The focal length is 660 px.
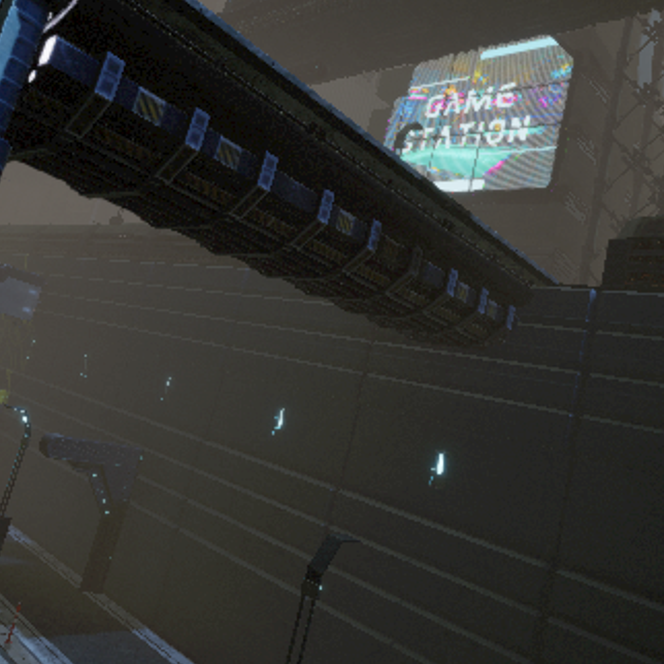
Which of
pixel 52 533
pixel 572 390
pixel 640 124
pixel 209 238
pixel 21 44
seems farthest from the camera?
pixel 640 124

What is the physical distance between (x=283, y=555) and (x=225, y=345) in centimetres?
742

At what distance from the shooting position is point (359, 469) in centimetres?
1813

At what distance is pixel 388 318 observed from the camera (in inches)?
582

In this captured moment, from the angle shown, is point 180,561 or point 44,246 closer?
point 180,561

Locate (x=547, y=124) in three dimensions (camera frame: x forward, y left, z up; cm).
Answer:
(2874, -952, 931)

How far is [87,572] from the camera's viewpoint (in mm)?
23133

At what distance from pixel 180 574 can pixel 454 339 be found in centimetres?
1207

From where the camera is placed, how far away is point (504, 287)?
1490cm

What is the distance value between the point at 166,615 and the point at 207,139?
57.2ft

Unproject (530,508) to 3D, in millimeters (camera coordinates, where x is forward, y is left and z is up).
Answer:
(14993, -4327, -3764)

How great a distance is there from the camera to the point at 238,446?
69.9ft

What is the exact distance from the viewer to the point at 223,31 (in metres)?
8.08

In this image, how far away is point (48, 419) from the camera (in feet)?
94.9

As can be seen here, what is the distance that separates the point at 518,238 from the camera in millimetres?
29014

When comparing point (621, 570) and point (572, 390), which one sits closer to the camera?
point (621, 570)

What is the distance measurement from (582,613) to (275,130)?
36.2 ft

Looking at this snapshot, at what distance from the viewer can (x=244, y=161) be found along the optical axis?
9243 millimetres

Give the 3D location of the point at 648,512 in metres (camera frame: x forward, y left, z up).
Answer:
(13.51, -6.19, -3.46)

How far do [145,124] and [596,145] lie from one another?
2817 cm

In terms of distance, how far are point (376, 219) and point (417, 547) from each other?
27.9ft

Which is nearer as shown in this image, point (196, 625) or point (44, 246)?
point (196, 625)

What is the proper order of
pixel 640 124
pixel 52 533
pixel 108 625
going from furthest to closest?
pixel 640 124 > pixel 52 533 > pixel 108 625
